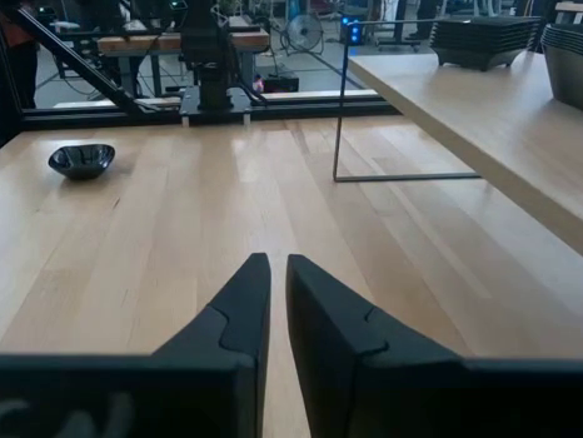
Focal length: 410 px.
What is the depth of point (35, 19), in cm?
68.3
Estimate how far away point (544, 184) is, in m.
0.214
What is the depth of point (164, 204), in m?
0.488
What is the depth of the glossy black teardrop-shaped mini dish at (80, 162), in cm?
55.8
